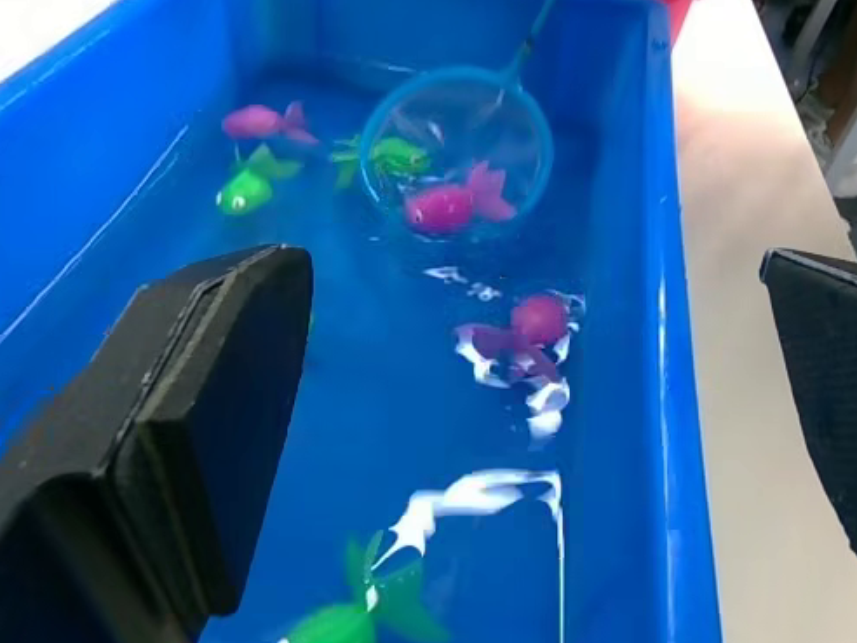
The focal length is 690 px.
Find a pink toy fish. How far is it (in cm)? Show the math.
Location: (253, 122)
Opposite edges: (225, 117), (305, 122)
Apparent size = sqrt((305 - 225)**2 + (122 - 117)**2) = 80 px
True size ~ 3.3 cm
Distance from the camera = focal length * true size / apparent size = 690 * 3.3 / 80 = 28.5 cm
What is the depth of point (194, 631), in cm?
6.7
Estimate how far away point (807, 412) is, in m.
0.089
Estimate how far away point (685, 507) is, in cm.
12.8
